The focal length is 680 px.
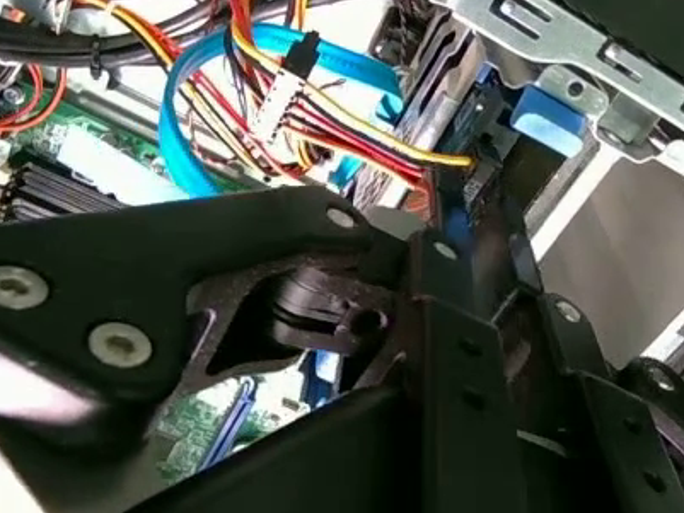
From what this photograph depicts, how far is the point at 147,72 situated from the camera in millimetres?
312

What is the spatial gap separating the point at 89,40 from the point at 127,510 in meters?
0.229

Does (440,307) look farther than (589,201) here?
No

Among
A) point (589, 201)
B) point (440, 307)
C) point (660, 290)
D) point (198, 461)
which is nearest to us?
point (440, 307)

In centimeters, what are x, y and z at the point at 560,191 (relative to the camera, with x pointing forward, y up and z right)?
(16.5, 1.6, 5.5)

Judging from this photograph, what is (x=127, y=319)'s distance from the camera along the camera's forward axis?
0.075m

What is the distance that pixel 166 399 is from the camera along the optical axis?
2.81 inches

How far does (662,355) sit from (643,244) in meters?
0.073

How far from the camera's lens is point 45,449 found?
0.235 feet

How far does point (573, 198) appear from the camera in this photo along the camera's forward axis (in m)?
0.163

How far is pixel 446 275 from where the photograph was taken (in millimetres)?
111

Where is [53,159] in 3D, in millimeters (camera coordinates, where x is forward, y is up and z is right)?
(326, 45, -131)

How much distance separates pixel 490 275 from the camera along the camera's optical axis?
136mm

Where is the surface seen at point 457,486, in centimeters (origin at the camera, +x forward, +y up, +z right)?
(6.9, -2.4, 1.2)

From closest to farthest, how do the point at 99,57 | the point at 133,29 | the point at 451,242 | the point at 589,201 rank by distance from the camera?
the point at 451,242 → the point at 133,29 → the point at 99,57 → the point at 589,201

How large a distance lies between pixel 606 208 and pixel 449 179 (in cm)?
15.0

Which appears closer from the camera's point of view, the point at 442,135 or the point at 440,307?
the point at 440,307

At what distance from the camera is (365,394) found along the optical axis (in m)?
0.089

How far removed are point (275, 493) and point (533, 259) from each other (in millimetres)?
85

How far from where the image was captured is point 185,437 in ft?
1.358

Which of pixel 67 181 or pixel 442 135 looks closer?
pixel 442 135

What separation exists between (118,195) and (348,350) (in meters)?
0.237

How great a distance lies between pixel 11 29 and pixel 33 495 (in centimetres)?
21.5
